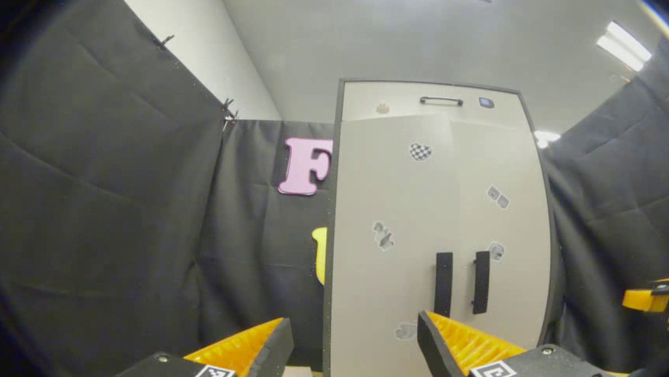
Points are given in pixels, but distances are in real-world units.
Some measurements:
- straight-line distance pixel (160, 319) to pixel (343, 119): 0.978 metres
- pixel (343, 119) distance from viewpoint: 0.482 metres
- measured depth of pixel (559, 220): 0.400 metres
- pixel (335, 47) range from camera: 1.905 metres
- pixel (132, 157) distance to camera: 0.697 metres
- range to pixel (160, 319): 0.639 metres
